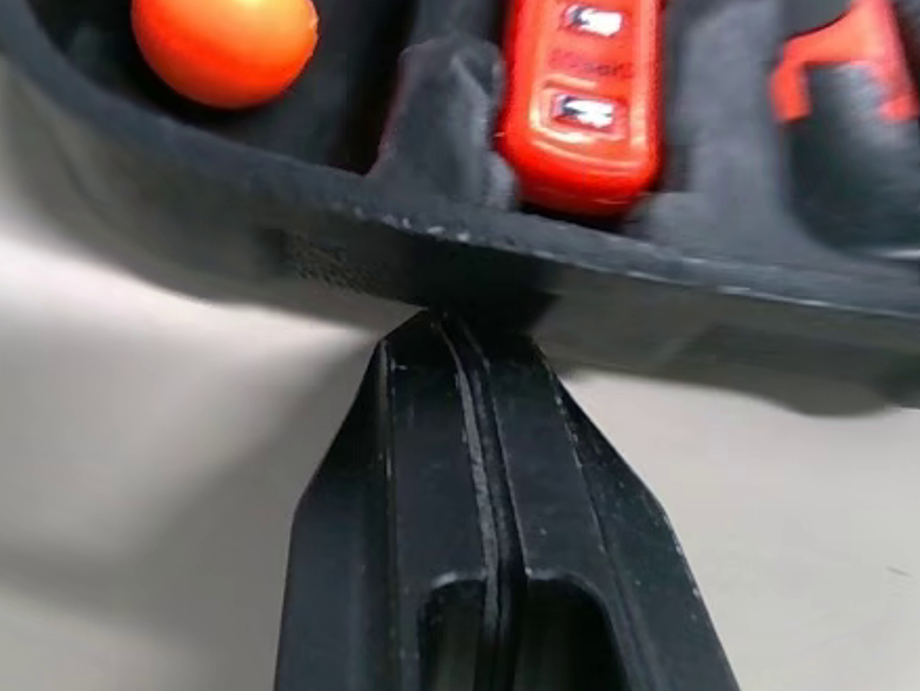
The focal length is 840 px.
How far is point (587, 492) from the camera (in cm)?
6.5
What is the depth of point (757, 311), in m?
0.071
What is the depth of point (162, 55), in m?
0.091
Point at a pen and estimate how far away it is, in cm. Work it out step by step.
Position in the image: (589, 1)
Edges: (511, 5), (662, 5)
Size in pixels = 662 - 511 = 151 px
True size ≈ 1.9 cm
Depth = focal length × true size / size in pixels = 840 × 1.9 / 151 = 10.6 cm
